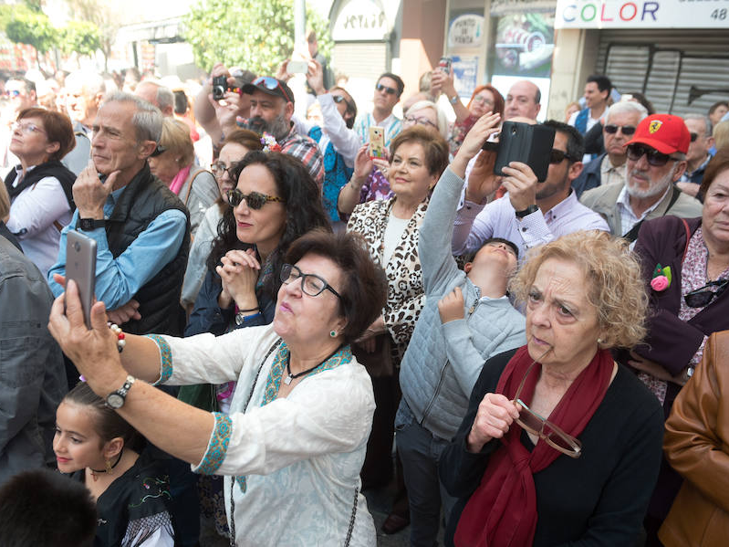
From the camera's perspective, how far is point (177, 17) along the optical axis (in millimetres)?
24393

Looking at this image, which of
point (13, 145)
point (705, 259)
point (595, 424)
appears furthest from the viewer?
point (13, 145)

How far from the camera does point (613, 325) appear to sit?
175 centimetres

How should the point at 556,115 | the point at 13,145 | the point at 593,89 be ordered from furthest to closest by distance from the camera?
1. the point at 556,115
2. the point at 593,89
3. the point at 13,145

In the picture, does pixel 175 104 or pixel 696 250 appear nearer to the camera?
pixel 696 250

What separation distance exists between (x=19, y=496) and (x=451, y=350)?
1.54m

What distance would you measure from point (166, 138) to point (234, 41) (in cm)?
1291

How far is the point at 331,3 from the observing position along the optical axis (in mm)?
18307

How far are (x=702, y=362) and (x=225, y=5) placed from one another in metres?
16.4

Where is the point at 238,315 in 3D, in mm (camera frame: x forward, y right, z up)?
(2514, -552, -184)

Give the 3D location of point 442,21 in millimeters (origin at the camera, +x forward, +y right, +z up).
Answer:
(15942, 2150, 6986)

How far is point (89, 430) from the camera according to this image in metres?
2.11

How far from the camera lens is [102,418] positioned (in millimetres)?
2110

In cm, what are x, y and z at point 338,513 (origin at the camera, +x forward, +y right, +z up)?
(184, -8, -77)

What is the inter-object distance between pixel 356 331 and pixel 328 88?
16.9 m

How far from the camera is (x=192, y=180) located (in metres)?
4.21

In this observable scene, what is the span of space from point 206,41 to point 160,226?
51.1ft

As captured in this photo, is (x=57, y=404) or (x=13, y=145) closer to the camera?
(x=57, y=404)

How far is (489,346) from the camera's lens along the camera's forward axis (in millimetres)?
2413

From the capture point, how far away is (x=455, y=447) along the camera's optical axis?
6.23ft

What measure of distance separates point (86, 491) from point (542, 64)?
13.5 m

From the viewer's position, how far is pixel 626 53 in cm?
1077
